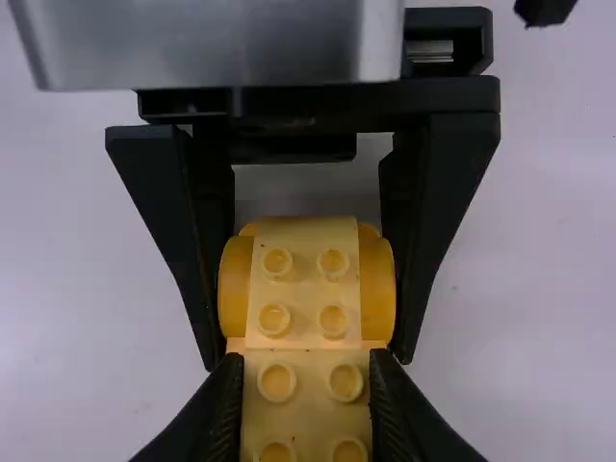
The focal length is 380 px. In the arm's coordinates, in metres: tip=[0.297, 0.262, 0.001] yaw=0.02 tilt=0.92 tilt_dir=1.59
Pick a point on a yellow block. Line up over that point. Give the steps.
Yellow block: at (312, 412)
Spot straight below the gripper: (311, 373)
Gap right in the picture ≈ 0.000 m
Gap up in the picture ≈ -0.008 m
Picture right, in the arm's axes = (cos(yaw), sin(yaw)) = (cos(0.02), sin(0.02)) = (1.000, 0.020)
Picture up, in the arm's axes = (-sin(yaw), cos(yaw)) = (-0.020, 1.000)
Move = gap right · picture right + gap up · picture up = 0.000 · (1.000, 0.020) + (-0.008) · (-0.020, 1.000) = (0.000, -0.008) m
New position = tip + move = (0.297, 0.262) + (0.000, -0.008) = (0.297, 0.254) m
Length of the move = √(0.000² + (-0.008)²) = 0.008 m
Lined up before the move (within 0.02 m)? 0.008 < 0.02, so yes
